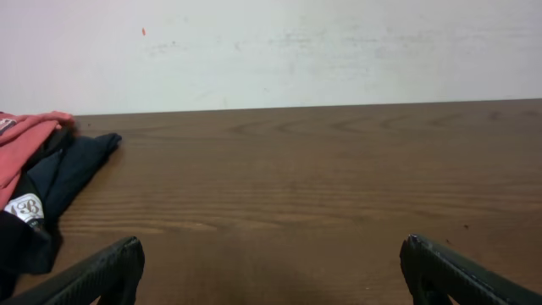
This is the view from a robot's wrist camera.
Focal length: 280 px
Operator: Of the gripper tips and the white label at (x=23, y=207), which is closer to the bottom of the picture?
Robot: The gripper tips
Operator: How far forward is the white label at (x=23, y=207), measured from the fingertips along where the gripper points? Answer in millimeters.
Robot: Approx. 171 mm
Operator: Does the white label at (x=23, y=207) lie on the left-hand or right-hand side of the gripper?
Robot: Left
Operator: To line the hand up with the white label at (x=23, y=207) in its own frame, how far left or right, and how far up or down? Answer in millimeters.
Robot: Left by 275 mm and down by 114 mm
